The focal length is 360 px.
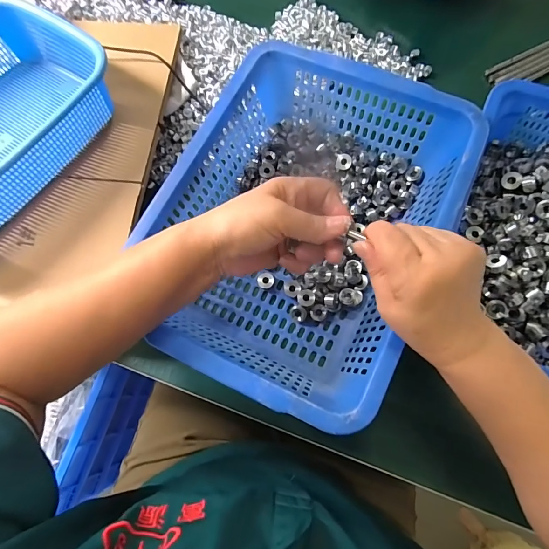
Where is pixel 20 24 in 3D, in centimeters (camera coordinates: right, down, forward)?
(-30.7, -30.2, 43.4)

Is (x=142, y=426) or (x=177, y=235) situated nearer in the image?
(x=177, y=235)

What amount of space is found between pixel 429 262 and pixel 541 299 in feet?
0.613

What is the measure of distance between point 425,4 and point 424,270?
536mm

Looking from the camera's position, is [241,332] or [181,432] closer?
[241,332]

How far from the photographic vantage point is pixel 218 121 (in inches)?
15.20

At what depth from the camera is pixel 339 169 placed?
0.464 metres

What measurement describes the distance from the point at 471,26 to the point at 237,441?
2.255 ft

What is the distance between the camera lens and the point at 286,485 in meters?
0.285

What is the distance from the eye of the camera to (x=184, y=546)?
0.201 meters

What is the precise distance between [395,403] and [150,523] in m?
0.291

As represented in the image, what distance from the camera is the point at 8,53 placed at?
0.464 meters

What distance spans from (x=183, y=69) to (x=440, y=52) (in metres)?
0.373

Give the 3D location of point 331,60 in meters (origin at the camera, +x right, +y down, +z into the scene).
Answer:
(0.063, -0.236, 0.396)

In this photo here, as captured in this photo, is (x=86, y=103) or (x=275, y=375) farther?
(x=86, y=103)

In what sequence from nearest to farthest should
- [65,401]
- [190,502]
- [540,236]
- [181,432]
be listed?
[190,502] → [540,236] → [181,432] → [65,401]

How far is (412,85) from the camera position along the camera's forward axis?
388 mm

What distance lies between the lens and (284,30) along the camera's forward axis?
1.791ft

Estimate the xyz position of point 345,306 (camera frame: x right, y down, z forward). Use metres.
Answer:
(0.084, 0.038, 0.425)

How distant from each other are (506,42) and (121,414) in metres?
1.108

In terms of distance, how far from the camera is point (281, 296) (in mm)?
435

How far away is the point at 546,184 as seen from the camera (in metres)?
0.398

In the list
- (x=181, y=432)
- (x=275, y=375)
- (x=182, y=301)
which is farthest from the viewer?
(x=181, y=432)
